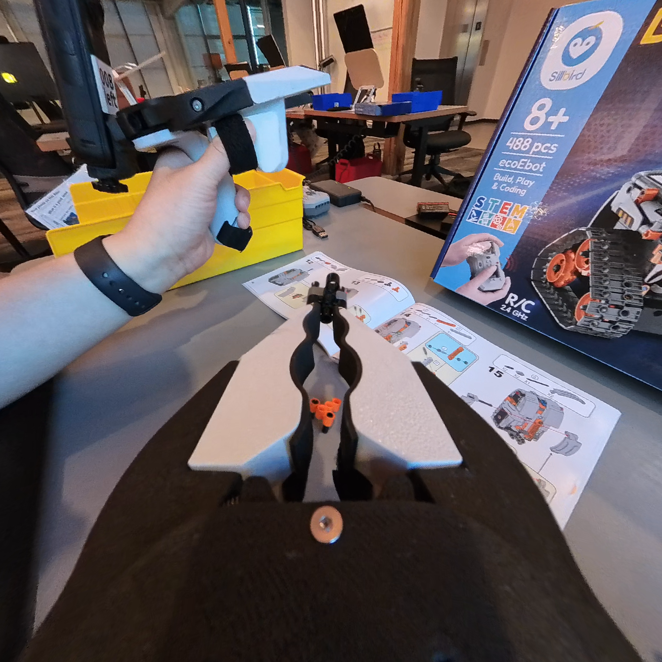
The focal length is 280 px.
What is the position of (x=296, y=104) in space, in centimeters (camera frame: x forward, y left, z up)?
(25.9, 3.3, 21.1)

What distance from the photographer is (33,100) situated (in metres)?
4.420

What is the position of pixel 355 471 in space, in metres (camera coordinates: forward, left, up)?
(0.183, -0.016, -0.092)

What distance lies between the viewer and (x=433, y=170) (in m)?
2.793

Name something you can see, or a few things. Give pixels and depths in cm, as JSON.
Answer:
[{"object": "yellow bin", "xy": [272, 214], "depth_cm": 37.1}, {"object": "grey table", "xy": [179, 358], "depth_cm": 27.1}, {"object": "open instruction booklet", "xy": [440, 362], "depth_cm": 24.2}]

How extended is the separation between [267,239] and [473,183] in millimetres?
258

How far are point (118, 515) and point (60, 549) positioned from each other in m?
0.178

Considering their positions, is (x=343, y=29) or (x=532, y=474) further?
(x=343, y=29)

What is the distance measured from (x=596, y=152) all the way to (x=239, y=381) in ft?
0.946

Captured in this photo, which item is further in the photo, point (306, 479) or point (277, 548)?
point (306, 479)

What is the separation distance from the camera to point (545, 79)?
0.720ft

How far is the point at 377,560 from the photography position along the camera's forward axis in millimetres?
46

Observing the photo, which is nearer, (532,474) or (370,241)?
(532,474)

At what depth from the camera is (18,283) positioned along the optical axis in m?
0.178

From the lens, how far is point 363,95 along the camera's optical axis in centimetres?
221.8

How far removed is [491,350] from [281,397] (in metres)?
0.236

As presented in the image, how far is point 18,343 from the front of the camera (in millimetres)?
175

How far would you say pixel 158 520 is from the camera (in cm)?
5.4
